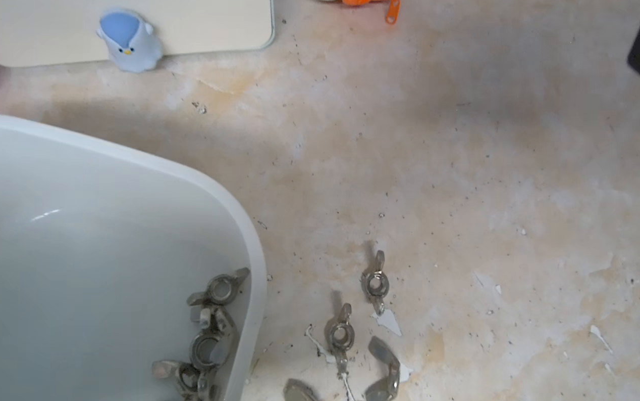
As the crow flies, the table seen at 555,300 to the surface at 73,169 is 277 millimeters.
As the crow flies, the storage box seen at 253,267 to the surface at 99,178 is 81 millimeters.
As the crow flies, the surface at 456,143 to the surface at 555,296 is 117 millimeters.
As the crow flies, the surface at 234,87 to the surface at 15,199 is 135 millimeters.
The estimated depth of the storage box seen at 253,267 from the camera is 139 millimeters.
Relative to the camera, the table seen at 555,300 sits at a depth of 207 millimeters.
